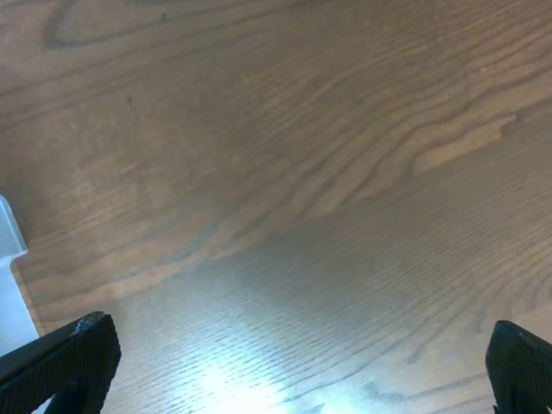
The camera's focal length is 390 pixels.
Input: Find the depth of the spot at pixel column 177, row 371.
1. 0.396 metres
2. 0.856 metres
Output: 1.
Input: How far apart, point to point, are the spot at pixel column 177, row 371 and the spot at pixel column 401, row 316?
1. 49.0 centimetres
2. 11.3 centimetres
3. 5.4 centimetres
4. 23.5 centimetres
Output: 4.
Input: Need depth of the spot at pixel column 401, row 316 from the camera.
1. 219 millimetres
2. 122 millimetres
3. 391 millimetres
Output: 3.
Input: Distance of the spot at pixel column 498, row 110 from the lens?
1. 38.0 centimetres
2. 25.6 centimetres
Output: 1.
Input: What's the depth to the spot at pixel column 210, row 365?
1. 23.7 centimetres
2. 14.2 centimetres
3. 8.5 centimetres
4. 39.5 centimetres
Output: 4.
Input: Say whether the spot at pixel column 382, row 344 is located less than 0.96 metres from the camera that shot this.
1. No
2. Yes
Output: 2.
